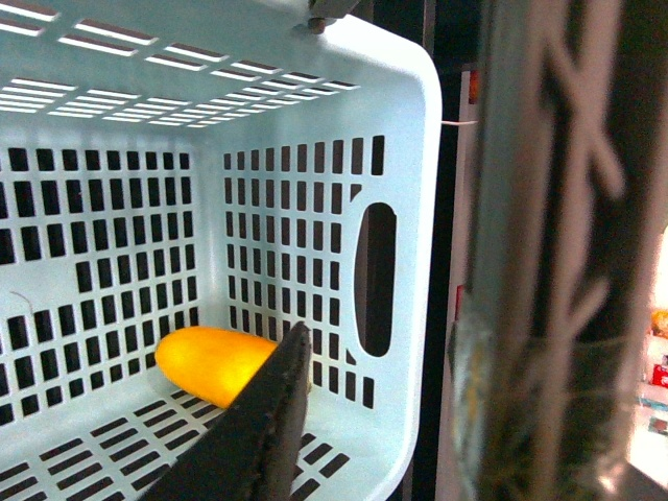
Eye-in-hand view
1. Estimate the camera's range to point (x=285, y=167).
Around 0.301 metres.
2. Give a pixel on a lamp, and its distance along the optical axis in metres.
Can't see any lamp.
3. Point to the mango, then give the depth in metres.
(x=209, y=360), 0.300 metres
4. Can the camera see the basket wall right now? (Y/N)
Y.
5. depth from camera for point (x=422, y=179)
Around 0.245 metres.
